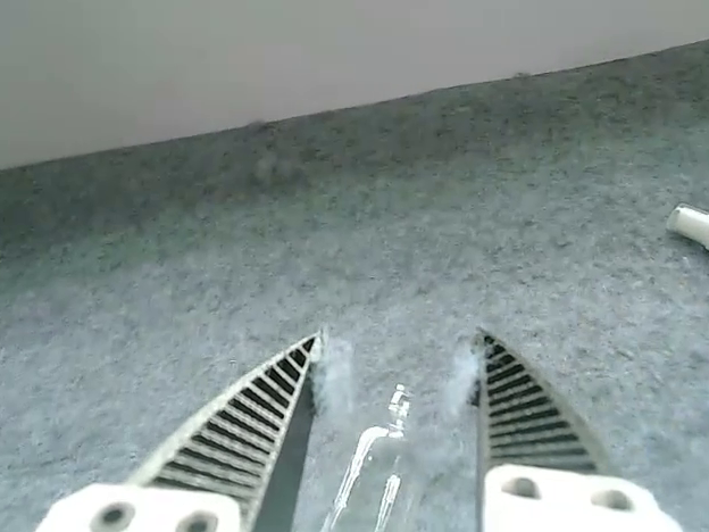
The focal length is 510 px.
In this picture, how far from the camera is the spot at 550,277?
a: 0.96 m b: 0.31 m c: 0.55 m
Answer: b
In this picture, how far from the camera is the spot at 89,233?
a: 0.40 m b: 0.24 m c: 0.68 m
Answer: a
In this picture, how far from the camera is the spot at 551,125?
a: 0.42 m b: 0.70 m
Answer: a
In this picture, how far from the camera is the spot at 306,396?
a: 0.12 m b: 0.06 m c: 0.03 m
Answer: a
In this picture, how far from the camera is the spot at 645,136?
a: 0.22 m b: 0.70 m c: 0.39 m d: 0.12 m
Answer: c
